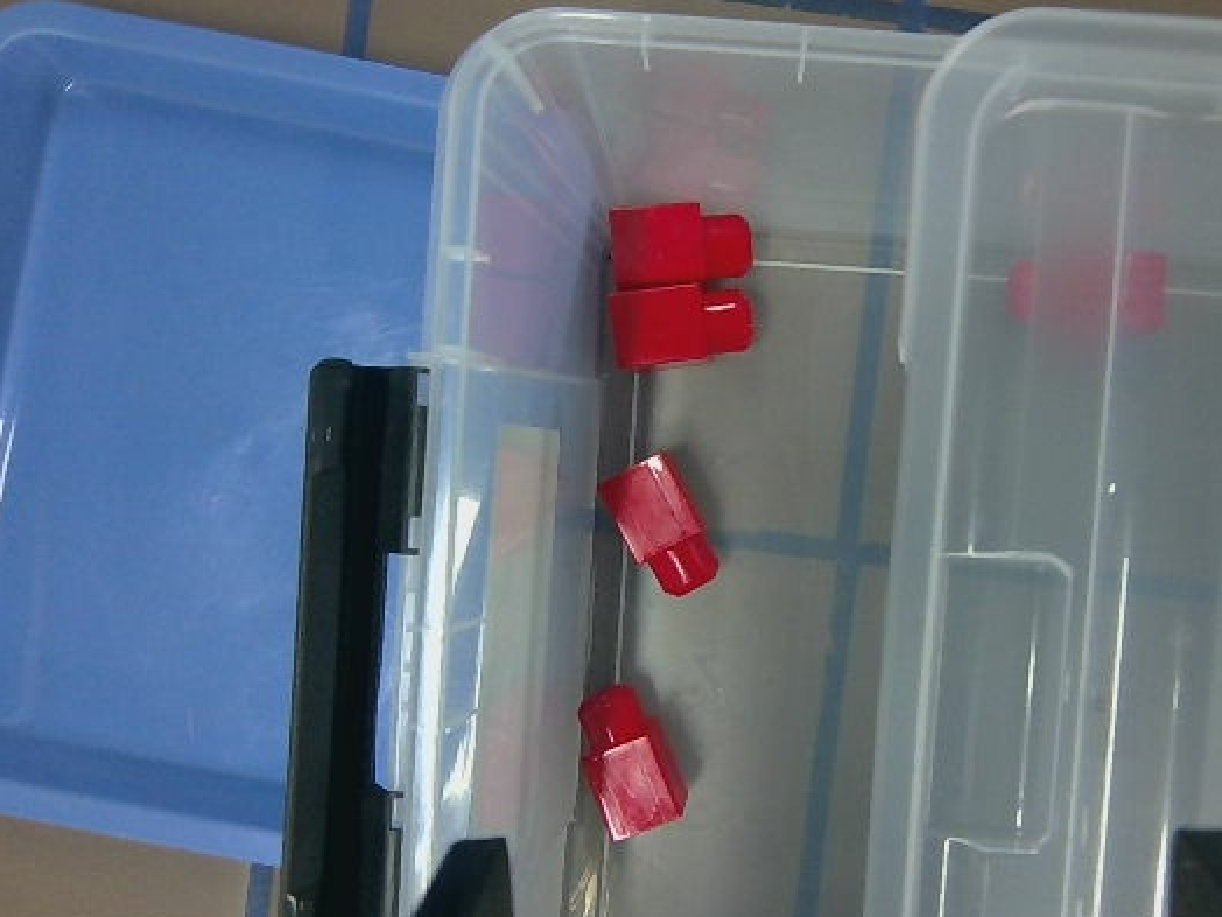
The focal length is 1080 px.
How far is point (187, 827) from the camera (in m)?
0.442
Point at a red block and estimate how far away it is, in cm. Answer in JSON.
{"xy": [633, 773], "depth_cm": 43.7}
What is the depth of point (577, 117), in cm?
35.1
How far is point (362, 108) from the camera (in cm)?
44.6
